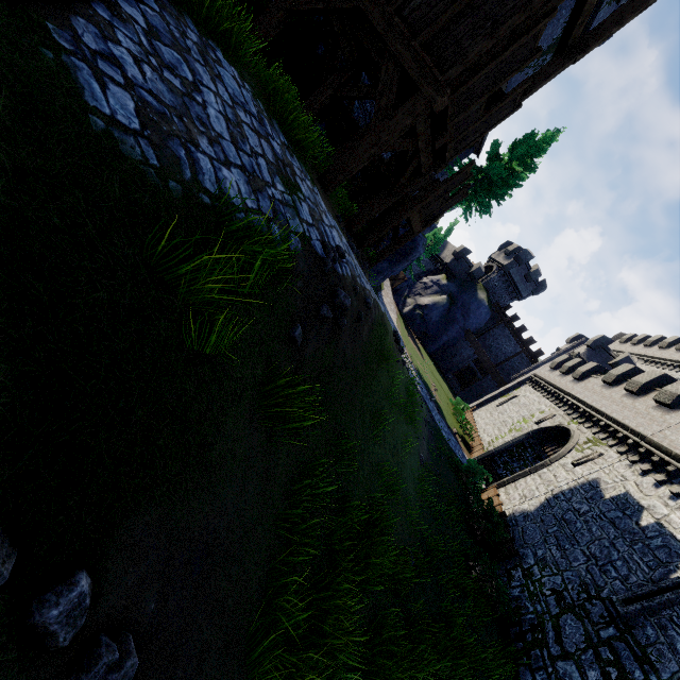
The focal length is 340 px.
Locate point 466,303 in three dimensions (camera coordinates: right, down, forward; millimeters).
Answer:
(16431, -4744, 44000)

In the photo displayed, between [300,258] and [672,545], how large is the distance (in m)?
15.1

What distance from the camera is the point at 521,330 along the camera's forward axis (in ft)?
162

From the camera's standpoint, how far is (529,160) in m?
28.1

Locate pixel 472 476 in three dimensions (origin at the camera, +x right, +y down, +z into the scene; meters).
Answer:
(7.25, 7.48, 18.62)

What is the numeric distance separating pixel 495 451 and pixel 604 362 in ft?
74.6

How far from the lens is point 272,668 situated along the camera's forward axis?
308 cm

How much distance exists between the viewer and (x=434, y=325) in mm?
42406

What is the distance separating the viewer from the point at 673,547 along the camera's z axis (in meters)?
10.9

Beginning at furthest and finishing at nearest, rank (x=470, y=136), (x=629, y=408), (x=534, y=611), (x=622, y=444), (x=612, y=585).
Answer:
(x=629, y=408), (x=622, y=444), (x=534, y=611), (x=612, y=585), (x=470, y=136)

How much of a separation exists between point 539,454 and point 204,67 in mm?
27544

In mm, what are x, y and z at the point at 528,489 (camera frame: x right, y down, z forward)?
(10010, 7924, 18047)

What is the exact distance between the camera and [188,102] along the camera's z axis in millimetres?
3111

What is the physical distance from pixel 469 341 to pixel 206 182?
44.8 meters

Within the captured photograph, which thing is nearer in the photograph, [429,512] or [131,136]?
[131,136]

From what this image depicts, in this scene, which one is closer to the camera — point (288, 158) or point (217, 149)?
point (217, 149)

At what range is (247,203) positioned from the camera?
3.38 m

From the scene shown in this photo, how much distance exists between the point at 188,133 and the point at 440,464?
16.6 meters

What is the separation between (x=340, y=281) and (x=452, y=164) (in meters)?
29.4

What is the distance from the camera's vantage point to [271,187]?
4070 mm

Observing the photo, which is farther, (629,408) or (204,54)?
(629,408)

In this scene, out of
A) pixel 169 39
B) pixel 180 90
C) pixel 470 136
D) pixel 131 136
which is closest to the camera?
pixel 131 136

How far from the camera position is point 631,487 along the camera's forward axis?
558 inches
